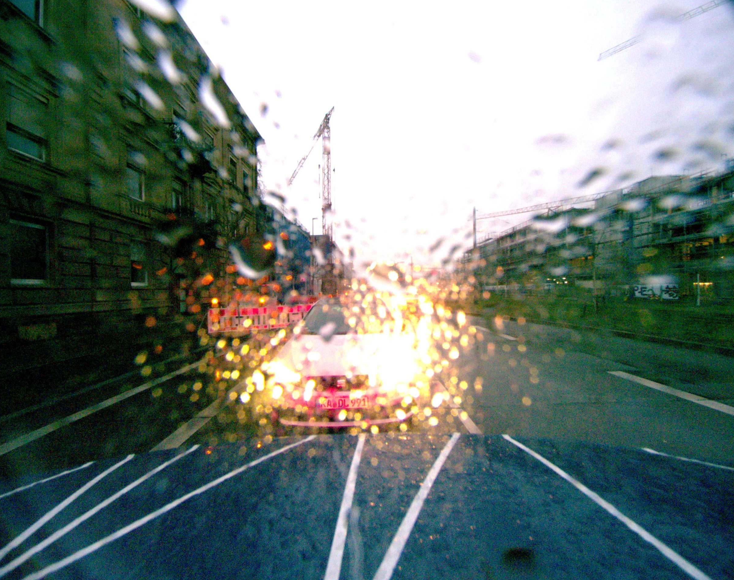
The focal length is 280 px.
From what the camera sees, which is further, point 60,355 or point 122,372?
point 60,355

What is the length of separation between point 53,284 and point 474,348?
12.7 meters

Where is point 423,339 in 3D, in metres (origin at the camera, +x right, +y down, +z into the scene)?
(1.83, 1.61, 8.94)

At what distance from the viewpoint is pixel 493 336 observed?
911 centimetres

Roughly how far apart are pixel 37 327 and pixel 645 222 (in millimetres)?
68952

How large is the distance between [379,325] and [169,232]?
39.3 ft

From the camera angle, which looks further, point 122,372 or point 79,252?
point 79,252

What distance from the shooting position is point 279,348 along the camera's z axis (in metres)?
11.1

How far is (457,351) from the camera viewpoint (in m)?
7.17

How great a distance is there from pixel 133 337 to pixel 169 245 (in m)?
5.09

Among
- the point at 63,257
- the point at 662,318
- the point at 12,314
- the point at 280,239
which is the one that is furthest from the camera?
the point at 280,239

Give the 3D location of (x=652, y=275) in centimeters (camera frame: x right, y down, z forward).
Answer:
(4639, -241, 4550)

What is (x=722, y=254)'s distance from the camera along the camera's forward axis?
36.0 m

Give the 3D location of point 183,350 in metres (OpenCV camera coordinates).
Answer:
(-5.46, 1.80, 8.20)

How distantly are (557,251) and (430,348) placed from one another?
239 feet

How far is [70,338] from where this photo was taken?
28.5 ft

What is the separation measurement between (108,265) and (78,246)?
1087mm

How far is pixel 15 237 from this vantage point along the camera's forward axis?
757 centimetres

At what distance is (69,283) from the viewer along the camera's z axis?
8.74 meters

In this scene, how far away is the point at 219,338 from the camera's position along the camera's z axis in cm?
1008

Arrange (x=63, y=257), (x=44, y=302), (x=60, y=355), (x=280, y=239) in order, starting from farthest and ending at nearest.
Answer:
(x=280, y=239) > (x=63, y=257) > (x=44, y=302) > (x=60, y=355)

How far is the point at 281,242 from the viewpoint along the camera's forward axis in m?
24.4

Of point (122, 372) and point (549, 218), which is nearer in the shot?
point (122, 372)
